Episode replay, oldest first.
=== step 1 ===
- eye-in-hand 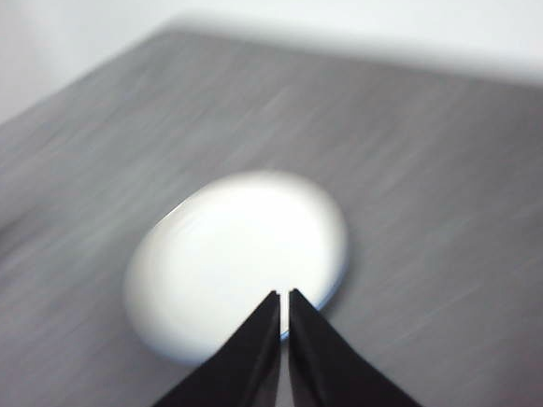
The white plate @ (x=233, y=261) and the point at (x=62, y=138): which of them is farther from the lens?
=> When the white plate @ (x=233, y=261) and the point at (x=62, y=138) are compared by camera distance, the farther is the point at (x=62, y=138).
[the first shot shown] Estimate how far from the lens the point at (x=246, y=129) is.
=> Along the camera's viewing axis, the point at (x=246, y=129) is 672 mm out.
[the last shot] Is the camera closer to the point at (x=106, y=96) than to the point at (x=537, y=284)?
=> nope
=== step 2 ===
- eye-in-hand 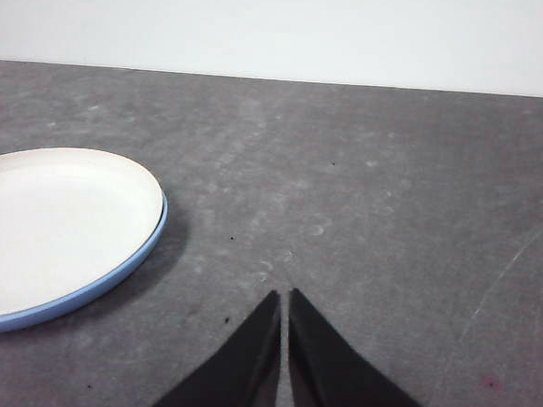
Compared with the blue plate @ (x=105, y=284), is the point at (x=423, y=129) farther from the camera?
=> yep
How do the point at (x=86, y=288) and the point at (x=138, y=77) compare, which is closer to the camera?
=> Between the point at (x=86, y=288) and the point at (x=138, y=77), the one more in the foreground is the point at (x=86, y=288).
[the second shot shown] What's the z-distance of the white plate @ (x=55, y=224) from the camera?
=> The white plate @ (x=55, y=224) is at a depth of 357 mm.
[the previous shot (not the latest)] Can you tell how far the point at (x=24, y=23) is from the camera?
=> From the lens, the point at (x=24, y=23) is about 898 mm away.
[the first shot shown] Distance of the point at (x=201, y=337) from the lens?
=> Judging by eye, the point at (x=201, y=337) is 401 mm from the camera.
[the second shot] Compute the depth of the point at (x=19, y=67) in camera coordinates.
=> The depth of the point at (x=19, y=67) is 791 mm.
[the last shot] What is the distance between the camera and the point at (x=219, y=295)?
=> The distance between the lens and the point at (x=219, y=295) is 290 mm.
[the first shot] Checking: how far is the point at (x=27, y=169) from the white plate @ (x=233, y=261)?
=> In the real scene, the point at (x=27, y=169) and the white plate @ (x=233, y=261) are separated by 396 mm, point to point.
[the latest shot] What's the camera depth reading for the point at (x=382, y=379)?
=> From the lens, the point at (x=382, y=379) is about 76 mm away.
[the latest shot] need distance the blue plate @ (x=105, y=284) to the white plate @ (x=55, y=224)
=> The Euclidean distance from the blue plate @ (x=105, y=284) to the white plate @ (x=55, y=224) measures 113 mm.
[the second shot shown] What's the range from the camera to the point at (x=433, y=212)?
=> The range from the camera to the point at (x=433, y=212) is 377 mm.
